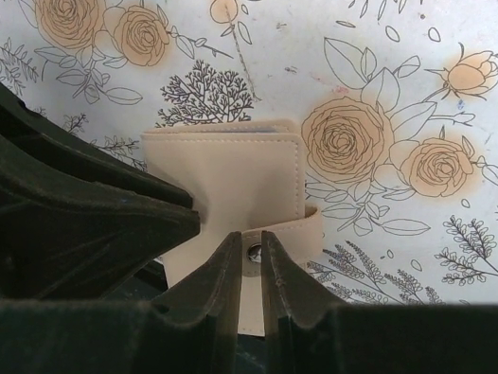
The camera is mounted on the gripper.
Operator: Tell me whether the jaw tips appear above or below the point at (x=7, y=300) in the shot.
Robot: above
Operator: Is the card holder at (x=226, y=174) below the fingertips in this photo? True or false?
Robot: false
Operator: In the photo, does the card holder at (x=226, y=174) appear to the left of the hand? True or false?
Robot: true
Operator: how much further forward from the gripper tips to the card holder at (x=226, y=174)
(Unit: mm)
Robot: approximately 33 mm
